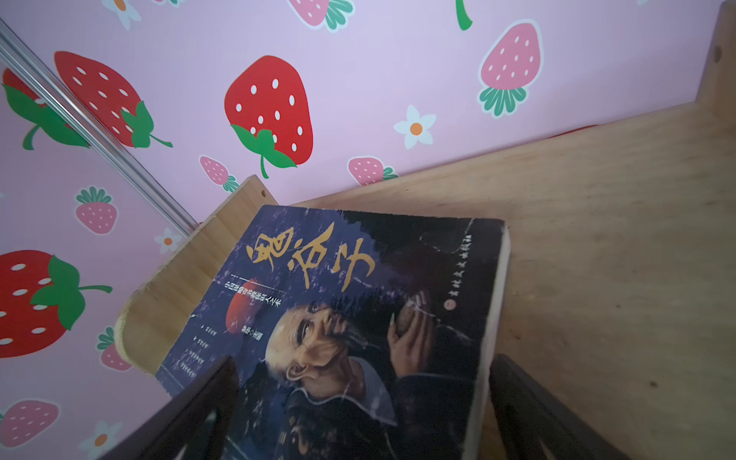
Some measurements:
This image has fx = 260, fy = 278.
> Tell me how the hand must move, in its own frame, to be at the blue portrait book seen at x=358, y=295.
left by 0.004 meters, down by 0.021 meters and forward by 0.064 meters
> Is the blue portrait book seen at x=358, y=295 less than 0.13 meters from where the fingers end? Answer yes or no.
yes
